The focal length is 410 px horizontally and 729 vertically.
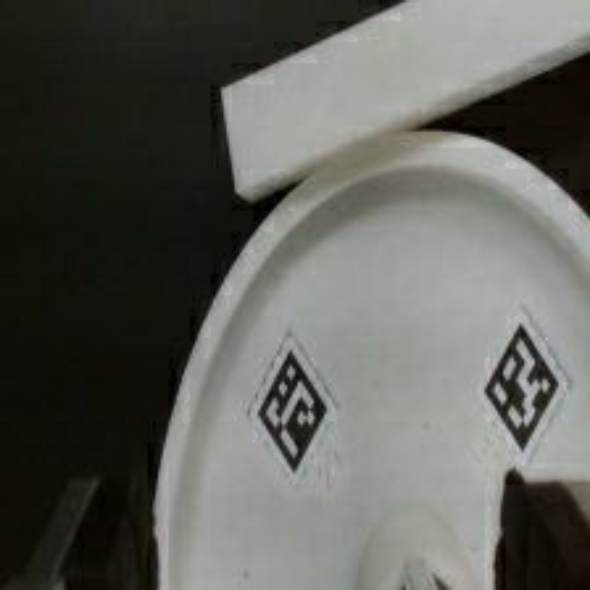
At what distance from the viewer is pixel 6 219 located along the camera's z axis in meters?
0.179

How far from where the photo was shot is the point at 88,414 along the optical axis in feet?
0.586

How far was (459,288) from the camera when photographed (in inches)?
6.42

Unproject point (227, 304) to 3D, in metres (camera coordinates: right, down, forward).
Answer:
(-0.027, 0.003, 0.158)

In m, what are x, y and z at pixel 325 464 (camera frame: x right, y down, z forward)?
(0.011, 0.040, 0.169)

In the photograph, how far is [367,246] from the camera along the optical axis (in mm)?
164

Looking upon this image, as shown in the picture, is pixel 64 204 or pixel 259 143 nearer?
pixel 259 143

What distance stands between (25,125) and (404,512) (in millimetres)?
182

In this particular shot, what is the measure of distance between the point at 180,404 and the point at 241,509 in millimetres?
36

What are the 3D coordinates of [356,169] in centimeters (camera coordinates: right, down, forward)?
(2.1, -2.5, 15.3)

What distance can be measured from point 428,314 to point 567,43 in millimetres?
69

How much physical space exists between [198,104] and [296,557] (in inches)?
4.41

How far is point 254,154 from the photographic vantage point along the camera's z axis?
143mm

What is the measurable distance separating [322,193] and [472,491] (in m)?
0.089

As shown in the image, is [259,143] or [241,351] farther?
[241,351]

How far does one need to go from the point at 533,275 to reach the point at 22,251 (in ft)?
0.687

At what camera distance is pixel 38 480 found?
0.594 feet

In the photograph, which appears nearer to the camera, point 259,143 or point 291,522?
point 259,143

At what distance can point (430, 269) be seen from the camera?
0.536 feet

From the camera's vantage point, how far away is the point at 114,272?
0.176 metres

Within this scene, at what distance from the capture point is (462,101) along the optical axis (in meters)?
0.142
